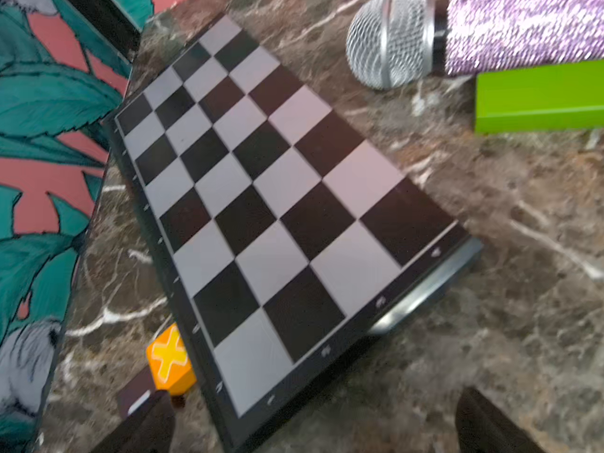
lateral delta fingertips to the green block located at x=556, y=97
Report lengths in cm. Right by 12.2 centimetres
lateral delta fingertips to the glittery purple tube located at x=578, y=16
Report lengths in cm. Right by 12.7 centimetres
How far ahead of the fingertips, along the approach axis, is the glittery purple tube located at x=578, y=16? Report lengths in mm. 115 millimetres
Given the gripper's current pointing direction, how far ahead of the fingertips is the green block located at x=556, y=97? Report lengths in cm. 10.7 centimetres
